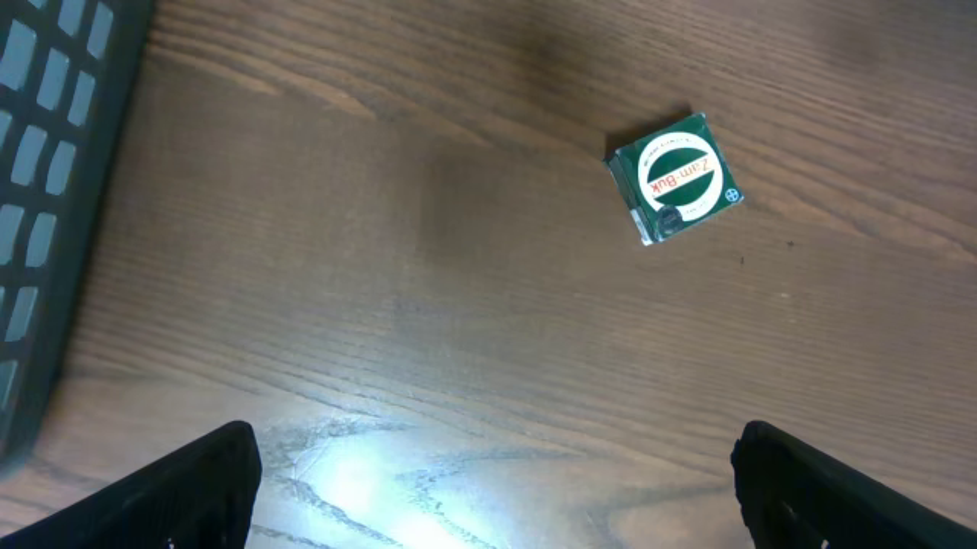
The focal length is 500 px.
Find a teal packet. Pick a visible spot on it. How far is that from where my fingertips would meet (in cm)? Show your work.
Where the fingertips would meet: pixel (487, 451), depth ≈ 9.5 cm
Teal packet: pixel (669, 170), depth ≈ 30.6 cm
Forward = object depth - fingertip depth = 30.6 - 9.5 = 21.1 cm
Right of the fingertips ≈ 11.0 cm
Down from the fingertips ≈ -9.9 cm
Total distance = √(forward² + right² + down²) = √(21.1² + 11.0² + (-9.9)²) = 25.8 cm
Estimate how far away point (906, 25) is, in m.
0.359
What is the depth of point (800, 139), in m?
0.344
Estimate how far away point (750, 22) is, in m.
0.346
